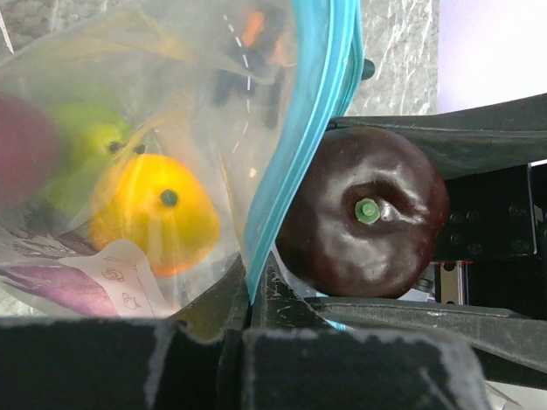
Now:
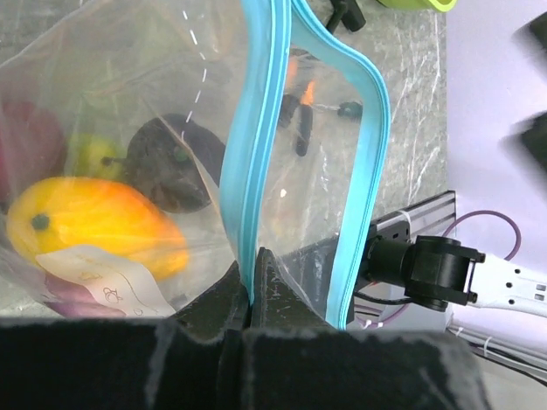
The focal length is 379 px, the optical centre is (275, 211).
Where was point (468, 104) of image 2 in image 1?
[462, 53]
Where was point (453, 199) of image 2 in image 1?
hidden
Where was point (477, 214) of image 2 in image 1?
hidden
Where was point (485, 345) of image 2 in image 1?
hidden
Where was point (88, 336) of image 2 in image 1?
on the gripper
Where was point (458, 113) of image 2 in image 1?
[450, 63]
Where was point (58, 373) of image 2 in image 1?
on the gripper
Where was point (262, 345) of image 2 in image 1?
on the gripper
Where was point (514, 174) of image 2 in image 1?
hidden
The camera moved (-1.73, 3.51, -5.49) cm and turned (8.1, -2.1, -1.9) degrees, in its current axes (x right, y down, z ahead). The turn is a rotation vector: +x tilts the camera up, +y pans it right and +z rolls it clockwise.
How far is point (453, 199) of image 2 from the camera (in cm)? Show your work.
Match in image 1: hidden, so can't triangulate
Depth ≈ 72.9 cm
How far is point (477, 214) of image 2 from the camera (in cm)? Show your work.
Match in image 1: hidden, so can't triangulate
Depth ≈ 71.0 cm
